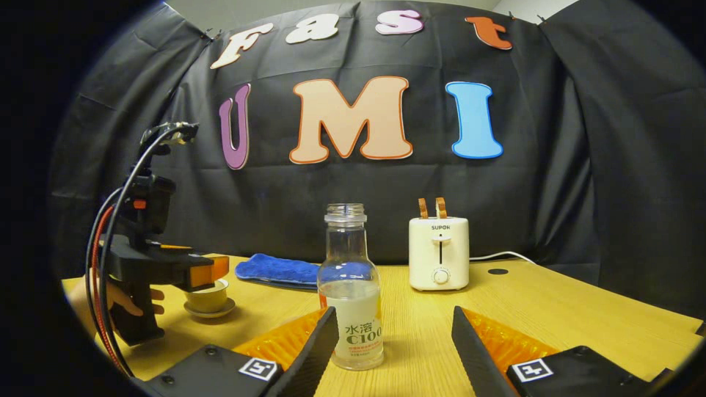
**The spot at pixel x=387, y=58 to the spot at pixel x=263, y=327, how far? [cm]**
84.7 centimeters

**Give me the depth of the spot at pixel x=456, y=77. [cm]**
54.6 centimeters

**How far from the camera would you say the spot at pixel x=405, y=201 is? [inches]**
24.3 inches

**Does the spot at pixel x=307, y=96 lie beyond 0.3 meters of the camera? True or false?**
True

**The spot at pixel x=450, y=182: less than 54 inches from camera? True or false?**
True

